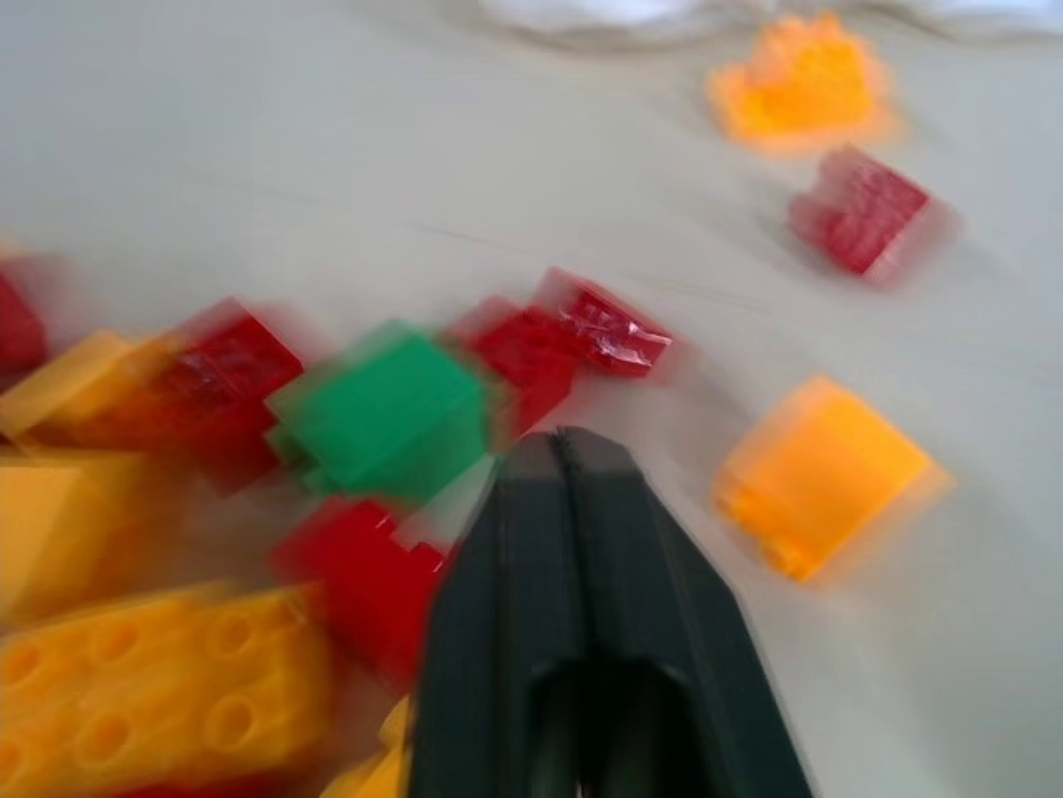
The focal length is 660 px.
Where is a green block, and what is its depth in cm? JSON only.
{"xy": [389, 423], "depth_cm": 14.4}
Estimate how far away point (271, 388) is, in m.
0.16
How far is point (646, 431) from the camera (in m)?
0.18
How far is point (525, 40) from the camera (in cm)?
31.2
